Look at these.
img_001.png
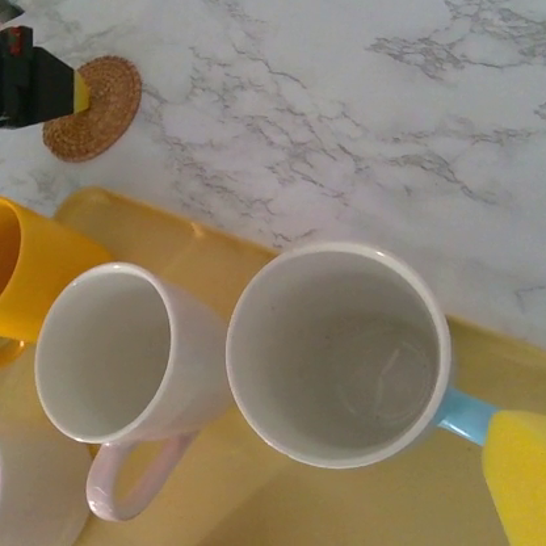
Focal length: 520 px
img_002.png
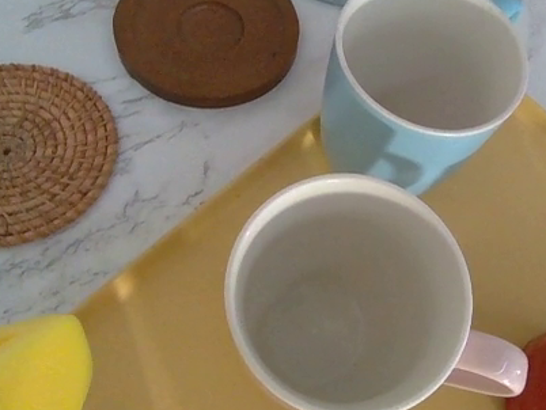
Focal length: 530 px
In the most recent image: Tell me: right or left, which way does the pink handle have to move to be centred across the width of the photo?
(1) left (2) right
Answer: 1
